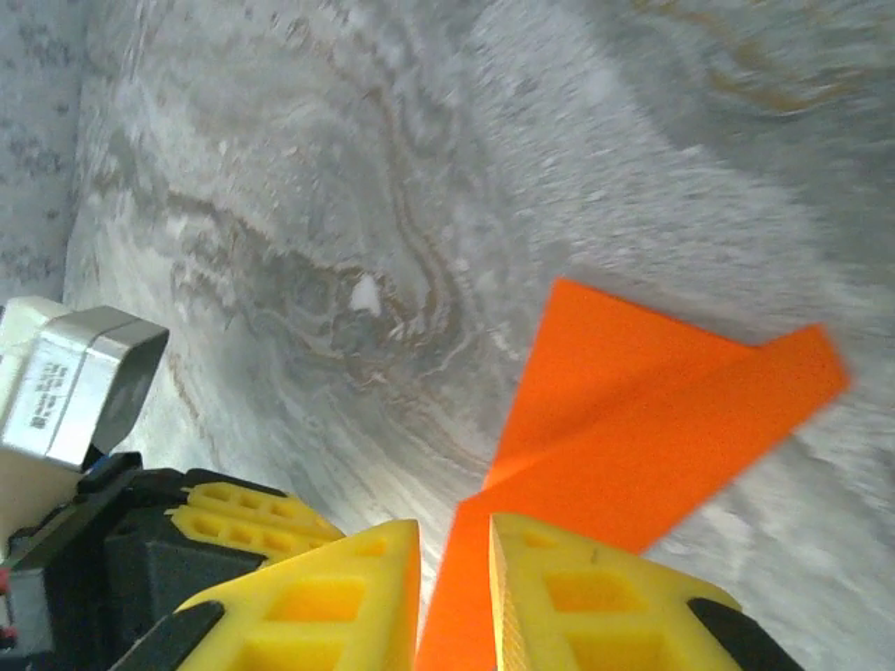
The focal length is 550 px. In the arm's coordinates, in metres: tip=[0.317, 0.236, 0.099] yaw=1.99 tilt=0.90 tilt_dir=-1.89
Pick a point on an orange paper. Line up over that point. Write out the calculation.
Orange paper: pixel (641, 408)
Going straight down, the gripper lands at: (647, 484)
Gap right in the image ≈ 0.000 m
Gap up in the image ≈ 0.021 m
Image right, in the arm's axes = (cos(yaw), sin(yaw)) = (cos(1.99), sin(1.99)) = (-0.407, 0.913)
Image up, in the arm's axes = (-sin(yaw), cos(yaw)) = (-0.913, -0.407)
Move = gap right * image right + gap up * image up = 0.000 * (-0.407, 0.913) + 0.021 * (-0.913, -0.407) = (-0.019, -0.009) m
Goal = tip + move = (0.317, 0.236) + (-0.019, -0.009) = (0.298, 0.227) m
Length of the move = sqrt((-0.019)^2 + (-0.009)^2) = 0.021 m
Lined up before the move (within 0.02 m)? 0.021 >= 0.02, so no
